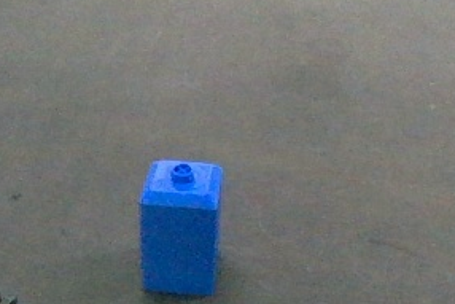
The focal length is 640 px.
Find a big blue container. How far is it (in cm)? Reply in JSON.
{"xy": [182, 193], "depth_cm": 36.7}
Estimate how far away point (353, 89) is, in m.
0.684
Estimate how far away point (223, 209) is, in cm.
47.9
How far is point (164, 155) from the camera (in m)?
0.545
